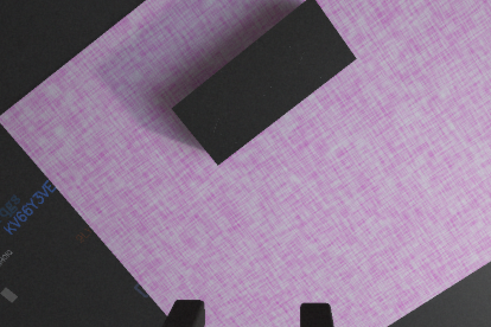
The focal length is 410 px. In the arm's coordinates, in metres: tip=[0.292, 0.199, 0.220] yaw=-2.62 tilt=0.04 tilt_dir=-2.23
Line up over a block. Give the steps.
Block: pixel (265, 81)
Spot straight below the gripper: (268, 166)
Gap right in the image ~ -0.003 m
Gap up in the image ~ 0.070 m
Image right, in the arm's axes = (cos(yaw), sin(yaw)) = (cos(-2.62), sin(-2.62)) = (-0.867, -0.498)
Image up, in the arm's axes = (-sin(yaw), cos(yaw)) = (0.498, -0.867)
Move = gap right * image right + gap up * image up = -0.003 * (-0.867, -0.498) + 0.070 * (0.498, -0.867) = (0.037, -0.059) m
Target = tip + move = (0.292, 0.199) + (0.037, -0.059) = (0.329, 0.140) m
Distance to move = sqrt(0.037**2 + (-0.059)**2) = 0.070 m
Lined up before the move (within 0.02 m)? 0.070 >= 0.02, so no
